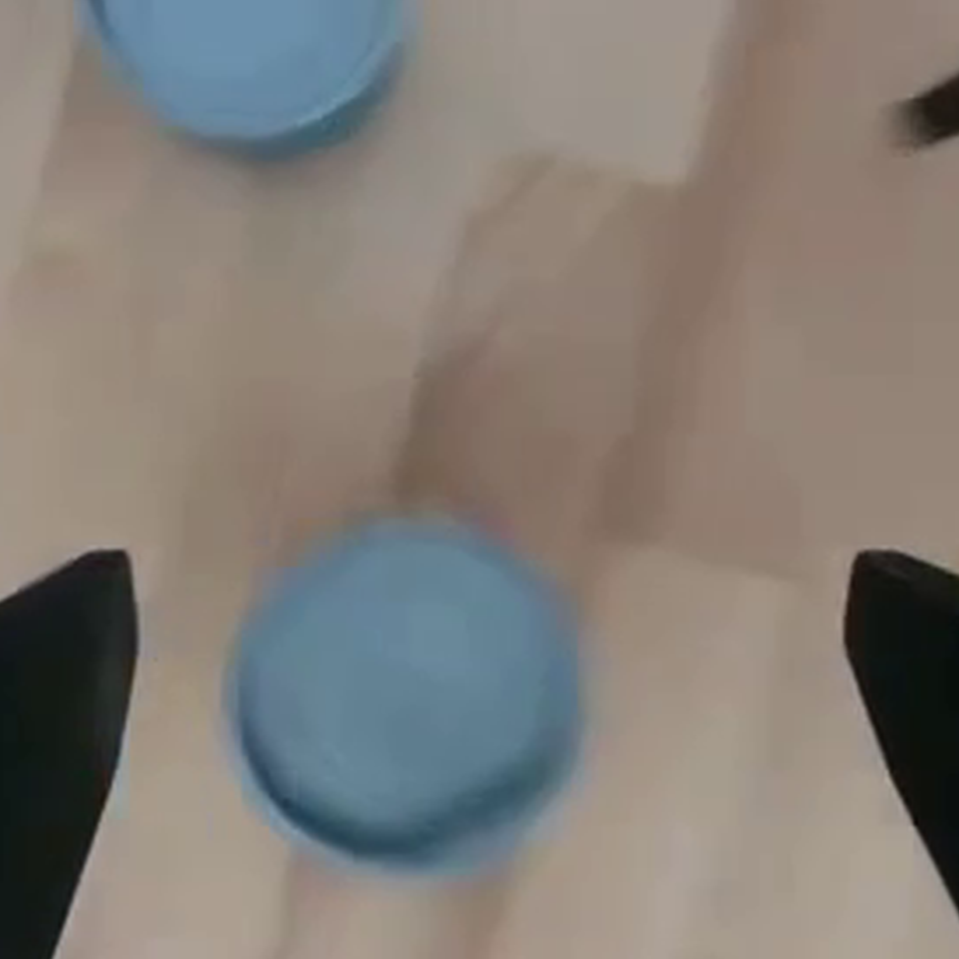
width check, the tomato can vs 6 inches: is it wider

No

